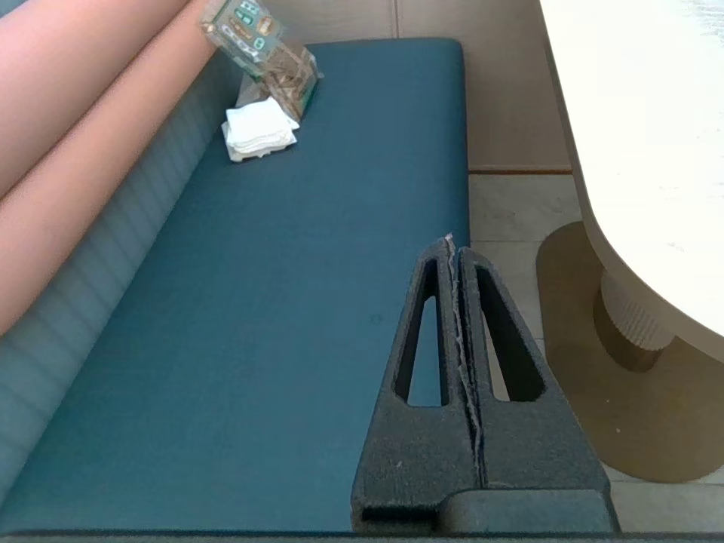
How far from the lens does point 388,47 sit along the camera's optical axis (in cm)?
129.2

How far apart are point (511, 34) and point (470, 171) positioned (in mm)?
480

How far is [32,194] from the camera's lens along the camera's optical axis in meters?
0.592

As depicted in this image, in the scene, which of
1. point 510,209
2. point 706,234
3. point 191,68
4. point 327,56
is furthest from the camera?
point 510,209

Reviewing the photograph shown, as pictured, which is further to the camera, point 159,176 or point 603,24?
point 159,176

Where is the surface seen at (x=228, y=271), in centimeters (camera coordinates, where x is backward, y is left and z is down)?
(-79.2, 20.6, 0.0)

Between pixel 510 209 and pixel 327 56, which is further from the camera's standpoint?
pixel 510 209

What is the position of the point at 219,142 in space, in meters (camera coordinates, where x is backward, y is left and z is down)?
(-1.057, 0.294, -0.270)

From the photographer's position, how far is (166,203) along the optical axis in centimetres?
92.3

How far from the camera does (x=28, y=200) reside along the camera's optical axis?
0.584 metres

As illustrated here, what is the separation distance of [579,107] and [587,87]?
4.2cm

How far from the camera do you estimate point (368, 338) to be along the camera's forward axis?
670 millimetres

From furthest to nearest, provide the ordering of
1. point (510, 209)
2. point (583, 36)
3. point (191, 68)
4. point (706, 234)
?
point (510, 209)
point (191, 68)
point (583, 36)
point (706, 234)

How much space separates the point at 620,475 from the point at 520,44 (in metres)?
1.131

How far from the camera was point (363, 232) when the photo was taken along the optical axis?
0.815 m

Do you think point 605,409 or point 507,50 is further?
point 507,50

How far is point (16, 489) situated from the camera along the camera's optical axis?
595 mm

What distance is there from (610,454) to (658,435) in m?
0.116

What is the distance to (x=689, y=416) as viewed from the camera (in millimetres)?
989

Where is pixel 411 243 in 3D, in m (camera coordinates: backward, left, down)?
(-0.785, -0.081, -0.045)

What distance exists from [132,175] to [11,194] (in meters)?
0.278

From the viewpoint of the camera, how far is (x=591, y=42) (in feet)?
1.749

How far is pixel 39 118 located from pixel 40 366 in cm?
31.2
